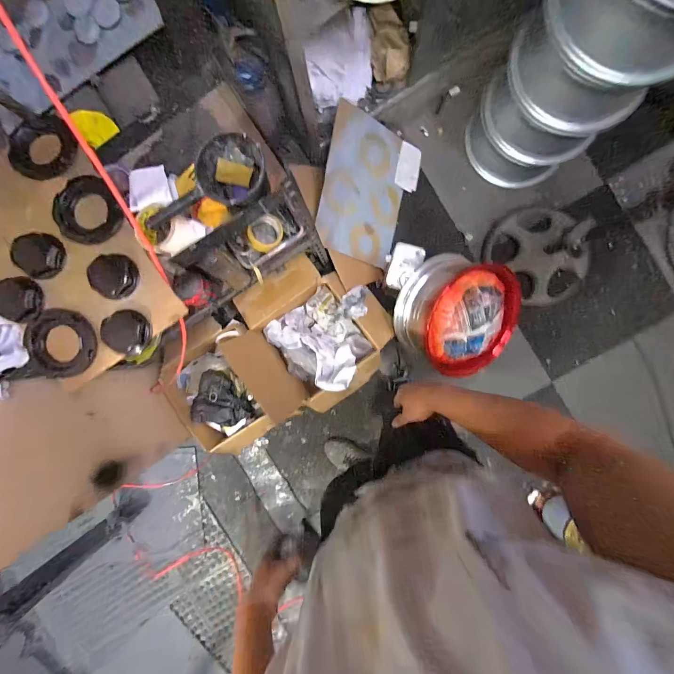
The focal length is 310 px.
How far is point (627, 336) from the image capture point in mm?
1024

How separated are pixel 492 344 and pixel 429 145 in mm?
903

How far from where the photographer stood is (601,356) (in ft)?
3.646

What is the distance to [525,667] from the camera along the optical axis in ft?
0.513

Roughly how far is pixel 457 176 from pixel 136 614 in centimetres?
242.5

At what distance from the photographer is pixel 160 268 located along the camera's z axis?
627mm

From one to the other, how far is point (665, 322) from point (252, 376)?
1.315 meters

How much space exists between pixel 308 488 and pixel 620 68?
1.658m

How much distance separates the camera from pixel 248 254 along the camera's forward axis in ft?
2.873

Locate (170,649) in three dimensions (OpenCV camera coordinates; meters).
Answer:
(-0.769, 1.445, 1.411)

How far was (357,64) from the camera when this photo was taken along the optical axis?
43.78 inches

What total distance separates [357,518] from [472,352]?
0.794 metres

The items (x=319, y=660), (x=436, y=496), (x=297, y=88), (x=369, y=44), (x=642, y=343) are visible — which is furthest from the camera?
(x=369, y=44)

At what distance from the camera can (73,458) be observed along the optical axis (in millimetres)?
854

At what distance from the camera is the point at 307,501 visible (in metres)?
1.332

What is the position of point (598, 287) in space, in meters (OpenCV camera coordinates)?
(0.940, -0.177, 1.096)

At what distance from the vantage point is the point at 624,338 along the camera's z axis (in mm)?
1033

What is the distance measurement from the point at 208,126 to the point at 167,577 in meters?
1.778

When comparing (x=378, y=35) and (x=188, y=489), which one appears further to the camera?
(x=188, y=489)

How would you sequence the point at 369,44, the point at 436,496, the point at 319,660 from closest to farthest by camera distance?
1. the point at 319,660
2. the point at 436,496
3. the point at 369,44

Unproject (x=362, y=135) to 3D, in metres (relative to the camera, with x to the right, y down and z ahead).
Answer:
(0.095, -0.750, 1.136)

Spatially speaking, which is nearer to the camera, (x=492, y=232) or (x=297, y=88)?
(x=297, y=88)
